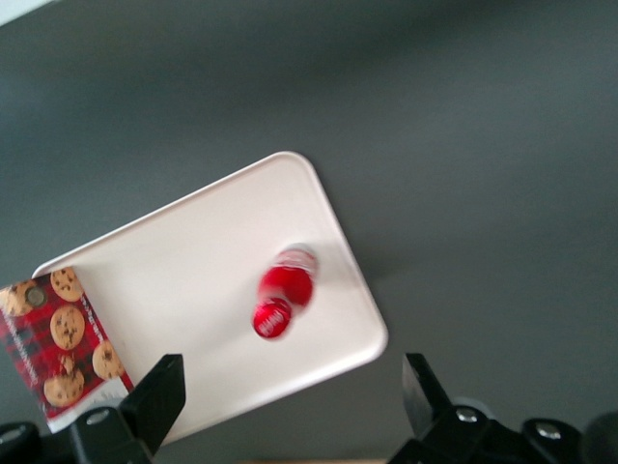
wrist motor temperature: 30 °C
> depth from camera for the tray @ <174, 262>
44.7 cm from the camera.
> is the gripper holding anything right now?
No, the jaws are open and not holding anything.
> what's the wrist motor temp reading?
30 °C
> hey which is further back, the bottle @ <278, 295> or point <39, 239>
My answer is point <39, 239>.
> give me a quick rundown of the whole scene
A pale rectangular tray sits on a dark grey surface with a small red bottle on it. A red plaid packet with cookies pictured on it is at the tray's left end. Two black gripper fingers show at the bottom of the view.
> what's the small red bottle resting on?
on the pale tray
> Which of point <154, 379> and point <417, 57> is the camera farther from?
Point <417, 57>, I'd say.
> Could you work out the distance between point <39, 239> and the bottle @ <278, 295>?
About 33.7 cm, straight-line.
